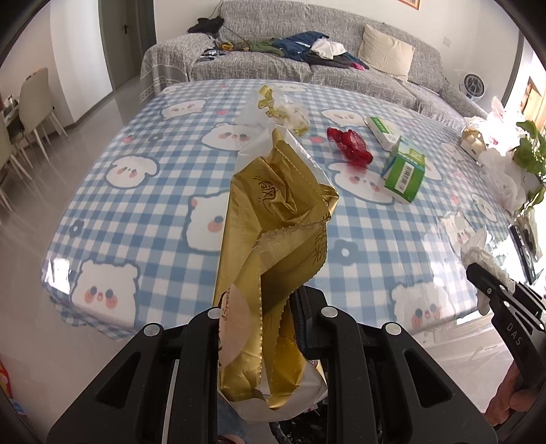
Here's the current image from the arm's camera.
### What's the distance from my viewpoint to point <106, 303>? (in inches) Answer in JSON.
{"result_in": 6.0}

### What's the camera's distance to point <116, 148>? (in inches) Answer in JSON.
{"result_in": 11.5}

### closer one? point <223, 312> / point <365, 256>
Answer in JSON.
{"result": "point <223, 312>"}

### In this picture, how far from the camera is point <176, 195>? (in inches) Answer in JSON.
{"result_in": 9.1}

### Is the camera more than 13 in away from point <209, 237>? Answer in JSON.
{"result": false}

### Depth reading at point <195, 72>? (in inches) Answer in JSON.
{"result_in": 32.5}

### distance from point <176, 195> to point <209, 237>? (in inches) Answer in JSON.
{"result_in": 2.9}

